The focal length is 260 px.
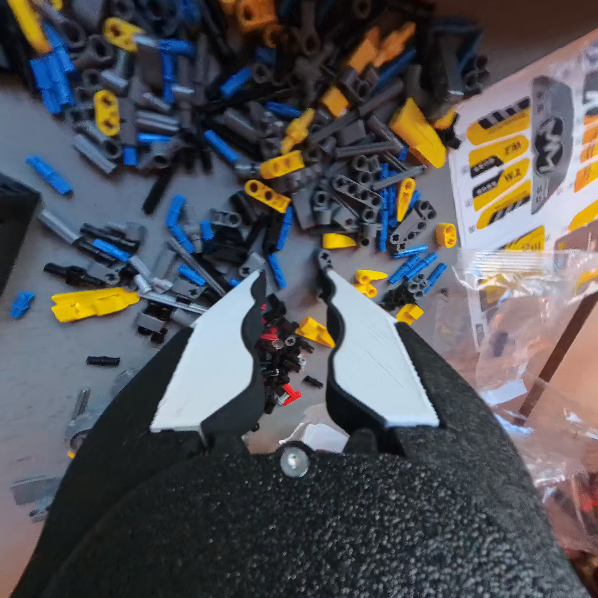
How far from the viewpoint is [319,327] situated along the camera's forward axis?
0.176m

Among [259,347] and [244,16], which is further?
[259,347]

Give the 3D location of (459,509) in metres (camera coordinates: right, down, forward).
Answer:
(0.029, 0.037, 0.046)

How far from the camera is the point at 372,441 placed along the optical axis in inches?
2.31

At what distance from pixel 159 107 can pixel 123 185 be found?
3.9 centimetres

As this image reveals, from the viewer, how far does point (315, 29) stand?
0.108 m

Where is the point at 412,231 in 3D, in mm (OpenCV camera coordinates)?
(71, -42, 160)

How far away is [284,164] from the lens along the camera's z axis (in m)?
0.120

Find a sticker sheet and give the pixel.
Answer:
(507, 152)

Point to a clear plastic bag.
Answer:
[507, 323]

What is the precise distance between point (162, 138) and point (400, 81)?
113 mm

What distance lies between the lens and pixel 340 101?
0.119 m

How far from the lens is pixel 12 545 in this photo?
0.204 meters

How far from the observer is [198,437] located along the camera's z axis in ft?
0.197

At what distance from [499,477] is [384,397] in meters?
0.027

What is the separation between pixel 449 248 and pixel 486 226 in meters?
0.027

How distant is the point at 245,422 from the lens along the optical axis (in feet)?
0.235

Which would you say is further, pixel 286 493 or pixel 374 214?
pixel 374 214

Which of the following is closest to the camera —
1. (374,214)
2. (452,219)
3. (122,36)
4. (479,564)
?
(479,564)
